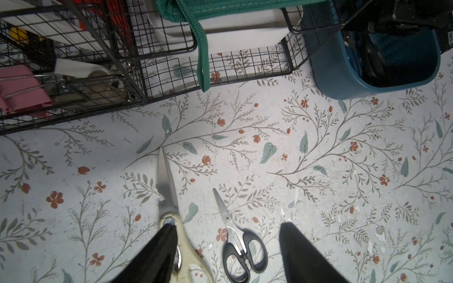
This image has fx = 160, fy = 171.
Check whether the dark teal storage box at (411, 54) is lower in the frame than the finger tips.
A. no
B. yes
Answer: A
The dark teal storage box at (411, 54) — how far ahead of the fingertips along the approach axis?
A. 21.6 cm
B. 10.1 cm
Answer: A
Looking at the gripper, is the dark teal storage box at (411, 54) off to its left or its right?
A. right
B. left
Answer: A
